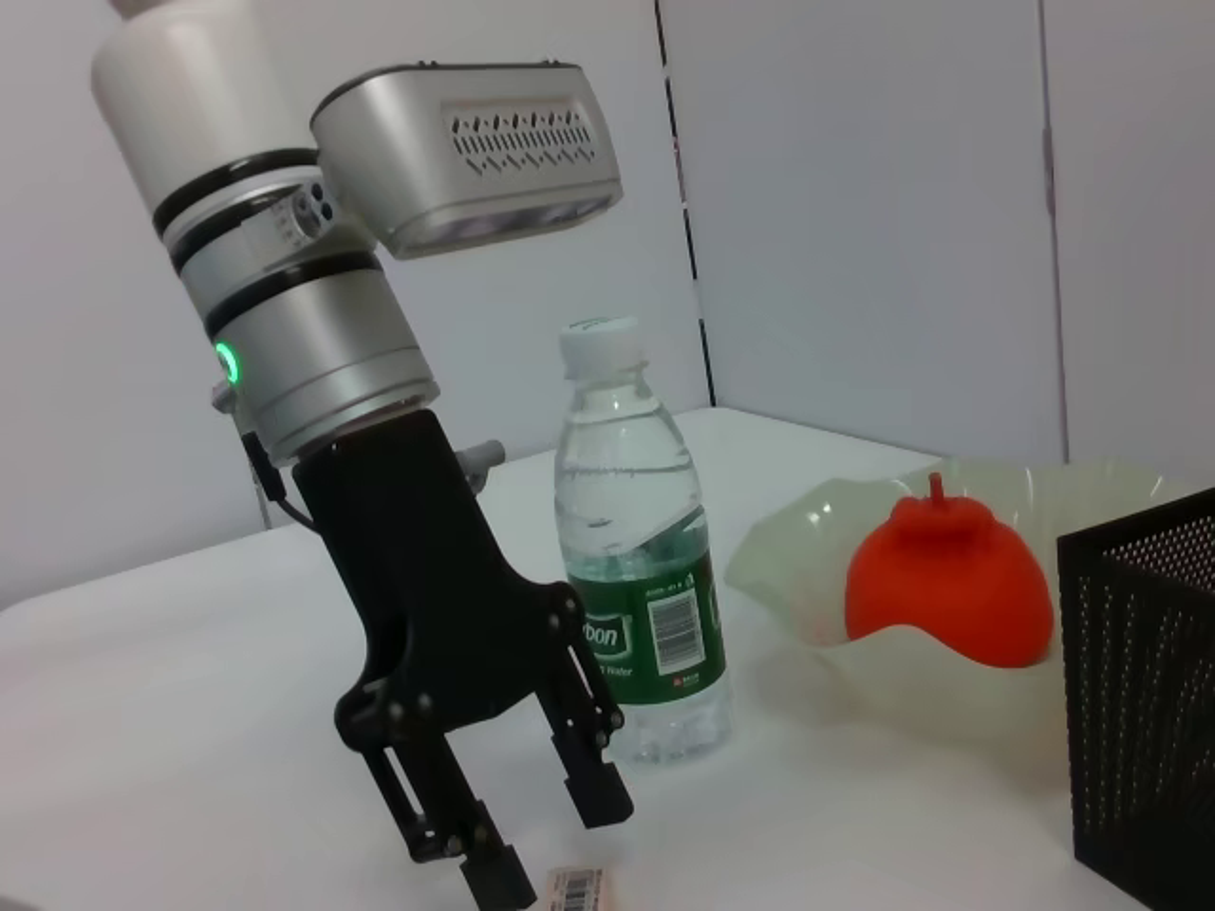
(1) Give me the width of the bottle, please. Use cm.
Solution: 5.8
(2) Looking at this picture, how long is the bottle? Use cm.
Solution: 17.8
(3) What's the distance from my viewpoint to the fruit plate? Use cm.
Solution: 54.1
